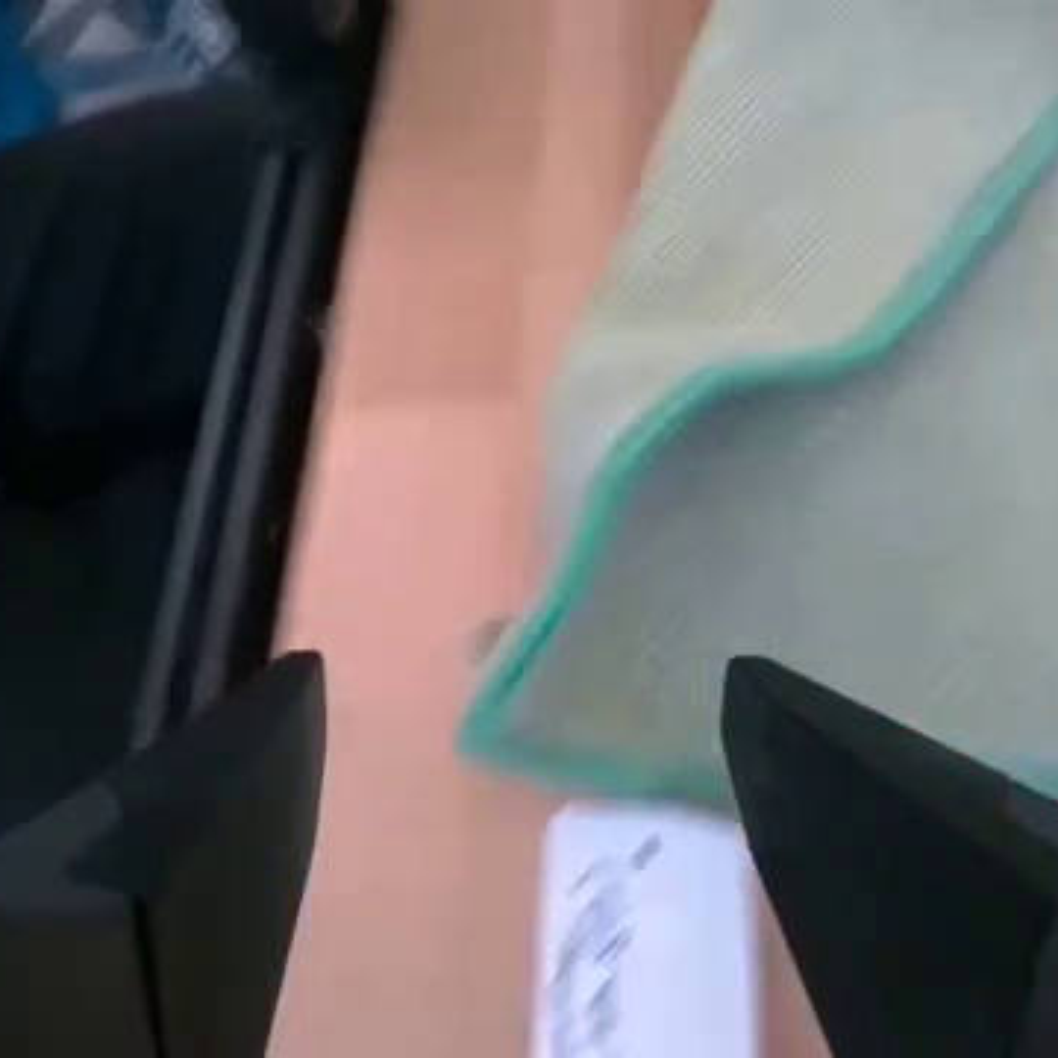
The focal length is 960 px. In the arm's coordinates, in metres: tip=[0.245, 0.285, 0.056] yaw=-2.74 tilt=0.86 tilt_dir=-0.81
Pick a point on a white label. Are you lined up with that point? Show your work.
White label: pixel (639, 918)
Going straight down, the gripper lands at: (658, 786)
Error right in the picture ≈ -0.005 m
Error up in the picture ≈ -0.021 m
Picture right, in the arm's axes = (cos(yaw), sin(yaw)) = (cos(-2.74), sin(-2.74)) = (-0.920, -0.391)
Picture up, in the arm's axes = (-sin(yaw), cos(yaw)) = (0.391, -0.920)
Move = error right × picture right + error up × picture up = -0.005 × (-0.920, -0.391) + (-0.021) × (0.391, -0.920) = (-0.004, 0.021) m
Target = tip + move = (0.245, 0.285) + (-0.004, 0.021) = (0.241, 0.306) m
Length of the move = √((-0.004)² + 0.021²) = 0.021 m
Lined up (within 0.02 m)? 0.021 ≥ 0.02, so no
